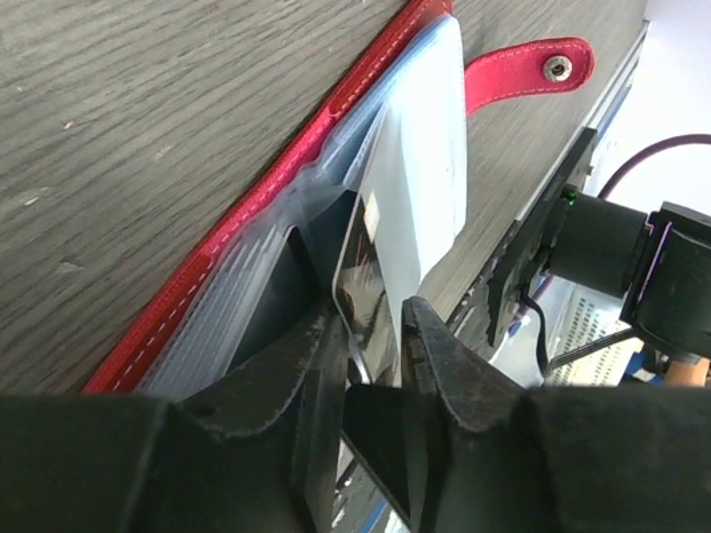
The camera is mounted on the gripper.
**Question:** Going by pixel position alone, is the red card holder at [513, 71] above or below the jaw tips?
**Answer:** In the 2D image, the red card holder at [513, 71] is above the jaw tips.

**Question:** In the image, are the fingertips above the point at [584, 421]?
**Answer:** Yes.

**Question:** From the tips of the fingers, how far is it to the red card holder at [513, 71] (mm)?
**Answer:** Something like 103 mm.

